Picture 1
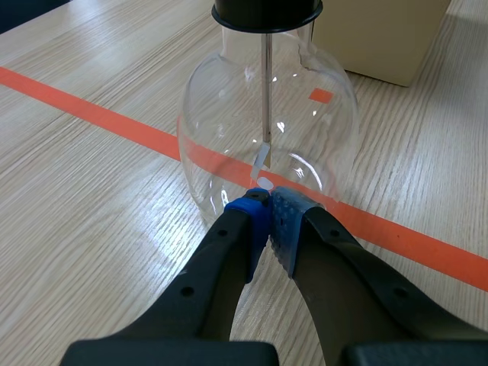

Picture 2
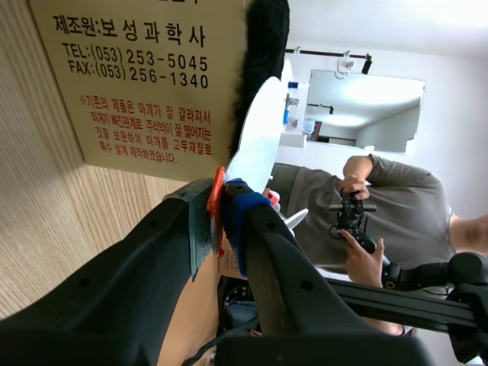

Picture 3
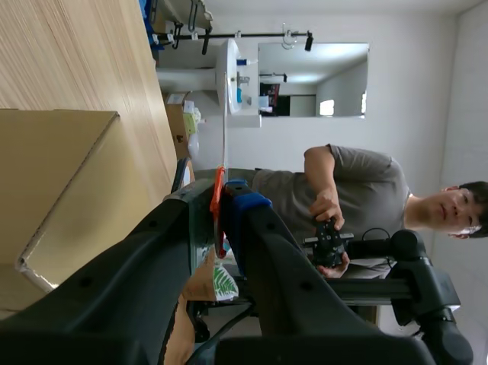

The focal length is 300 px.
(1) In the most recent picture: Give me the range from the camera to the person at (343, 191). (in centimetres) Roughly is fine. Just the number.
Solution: 100
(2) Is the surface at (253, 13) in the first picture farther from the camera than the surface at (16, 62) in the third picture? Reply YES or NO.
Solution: NO
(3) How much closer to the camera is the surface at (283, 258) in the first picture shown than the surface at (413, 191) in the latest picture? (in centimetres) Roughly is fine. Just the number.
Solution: 242
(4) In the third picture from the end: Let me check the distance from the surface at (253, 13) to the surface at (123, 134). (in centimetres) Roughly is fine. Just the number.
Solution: 18
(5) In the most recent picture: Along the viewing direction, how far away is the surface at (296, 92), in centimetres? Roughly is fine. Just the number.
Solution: 267
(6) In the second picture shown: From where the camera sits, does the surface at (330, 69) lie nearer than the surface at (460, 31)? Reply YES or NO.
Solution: NO
